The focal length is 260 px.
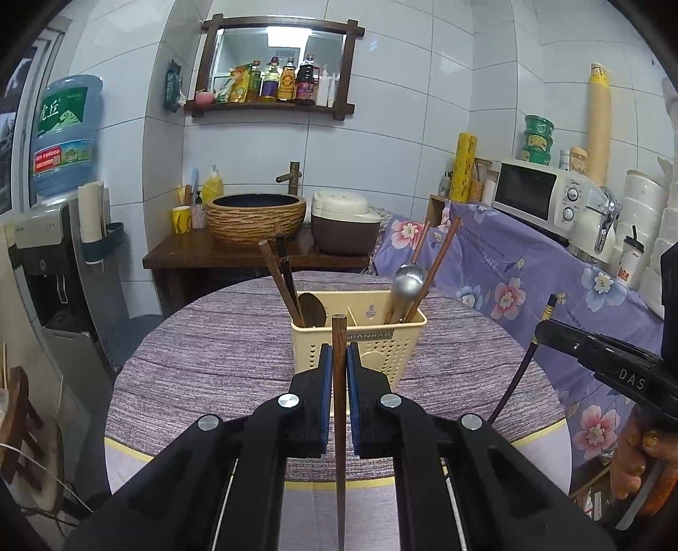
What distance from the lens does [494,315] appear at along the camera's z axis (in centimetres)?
80.8

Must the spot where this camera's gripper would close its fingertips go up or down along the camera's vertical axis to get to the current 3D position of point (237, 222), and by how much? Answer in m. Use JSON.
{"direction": "up", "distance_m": 0.231}

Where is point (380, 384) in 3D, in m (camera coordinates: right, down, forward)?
(0.015, 0.037, 0.092)

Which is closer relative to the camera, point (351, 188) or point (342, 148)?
point (342, 148)

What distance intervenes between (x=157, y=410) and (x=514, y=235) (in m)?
1.090

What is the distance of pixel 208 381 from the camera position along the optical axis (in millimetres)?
331

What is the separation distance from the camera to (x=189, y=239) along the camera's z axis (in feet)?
2.849

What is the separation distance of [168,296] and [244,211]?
0.501 m

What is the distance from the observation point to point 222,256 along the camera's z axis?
758mm

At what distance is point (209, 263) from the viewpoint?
0.755m

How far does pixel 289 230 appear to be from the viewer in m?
0.865

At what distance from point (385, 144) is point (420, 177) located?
266mm

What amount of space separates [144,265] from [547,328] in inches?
38.61

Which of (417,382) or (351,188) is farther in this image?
(351,188)

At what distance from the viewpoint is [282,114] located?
97.4cm

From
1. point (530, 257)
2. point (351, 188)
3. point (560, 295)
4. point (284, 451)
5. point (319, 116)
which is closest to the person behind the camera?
point (284, 451)

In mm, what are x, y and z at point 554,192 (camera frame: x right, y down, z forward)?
(760, -327, 640)

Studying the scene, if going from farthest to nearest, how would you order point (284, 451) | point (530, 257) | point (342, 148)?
1. point (342, 148)
2. point (530, 257)
3. point (284, 451)

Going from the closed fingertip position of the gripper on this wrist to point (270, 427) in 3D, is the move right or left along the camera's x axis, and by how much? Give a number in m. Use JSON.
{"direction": "left", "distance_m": 0.020}

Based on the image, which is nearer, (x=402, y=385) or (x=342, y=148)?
(x=402, y=385)

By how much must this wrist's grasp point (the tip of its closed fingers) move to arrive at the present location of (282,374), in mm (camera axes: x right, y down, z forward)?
(-88, 101, 241)

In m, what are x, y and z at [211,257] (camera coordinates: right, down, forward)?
(-0.407, -0.087, 0.749)

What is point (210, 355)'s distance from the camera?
0.379 meters

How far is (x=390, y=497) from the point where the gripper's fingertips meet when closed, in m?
0.222

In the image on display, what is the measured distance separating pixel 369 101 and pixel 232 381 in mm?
1265

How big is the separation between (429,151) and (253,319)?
4.064 feet

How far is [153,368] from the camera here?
0.322 meters
